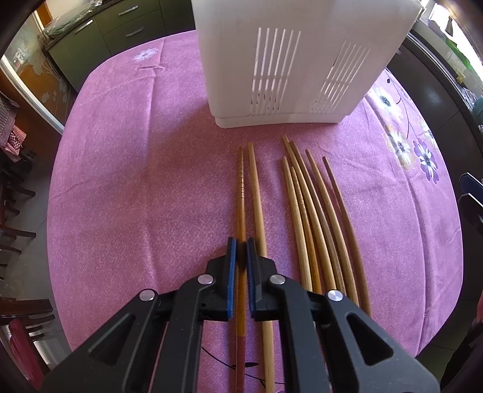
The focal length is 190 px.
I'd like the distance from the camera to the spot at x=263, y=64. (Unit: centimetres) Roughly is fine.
9 cm

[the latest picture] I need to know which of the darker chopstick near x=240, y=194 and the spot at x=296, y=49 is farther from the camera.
the darker chopstick near x=240, y=194

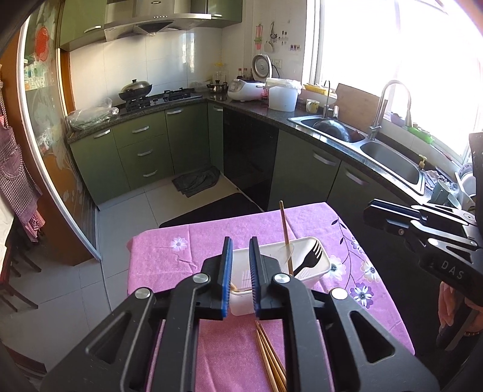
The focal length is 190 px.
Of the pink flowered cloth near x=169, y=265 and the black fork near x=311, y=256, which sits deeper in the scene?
the pink flowered cloth

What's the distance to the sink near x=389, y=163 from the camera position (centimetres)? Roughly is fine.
78 cm

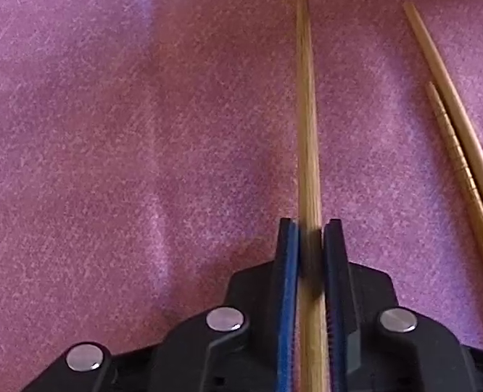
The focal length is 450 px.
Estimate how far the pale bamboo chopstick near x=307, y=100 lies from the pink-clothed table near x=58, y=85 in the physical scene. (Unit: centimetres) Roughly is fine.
9 cm

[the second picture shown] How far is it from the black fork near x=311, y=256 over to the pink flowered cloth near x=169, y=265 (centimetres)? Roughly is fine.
30 cm

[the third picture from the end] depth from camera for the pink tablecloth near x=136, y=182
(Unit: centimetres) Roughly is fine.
14 cm

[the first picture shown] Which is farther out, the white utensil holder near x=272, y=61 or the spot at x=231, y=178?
the spot at x=231, y=178

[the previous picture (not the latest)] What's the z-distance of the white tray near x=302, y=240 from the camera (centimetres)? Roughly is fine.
26 cm

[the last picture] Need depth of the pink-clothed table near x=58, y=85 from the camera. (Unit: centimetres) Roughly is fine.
15 cm

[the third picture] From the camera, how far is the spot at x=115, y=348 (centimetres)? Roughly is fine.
14 cm

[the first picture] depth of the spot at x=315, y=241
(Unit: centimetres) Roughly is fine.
13 cm

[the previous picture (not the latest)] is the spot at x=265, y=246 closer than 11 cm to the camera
nope

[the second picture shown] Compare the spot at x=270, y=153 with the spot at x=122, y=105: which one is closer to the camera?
the spot at x=270, y=153

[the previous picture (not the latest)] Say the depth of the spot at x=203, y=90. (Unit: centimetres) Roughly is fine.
174 cm

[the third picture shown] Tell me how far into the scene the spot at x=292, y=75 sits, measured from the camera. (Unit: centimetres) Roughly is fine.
14 cm

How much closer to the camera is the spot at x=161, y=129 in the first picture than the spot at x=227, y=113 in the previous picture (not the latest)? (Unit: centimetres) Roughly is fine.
116 cm

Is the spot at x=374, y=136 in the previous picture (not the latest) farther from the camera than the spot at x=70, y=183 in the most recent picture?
yep

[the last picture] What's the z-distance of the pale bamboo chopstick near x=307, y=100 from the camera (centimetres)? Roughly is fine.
14 cm

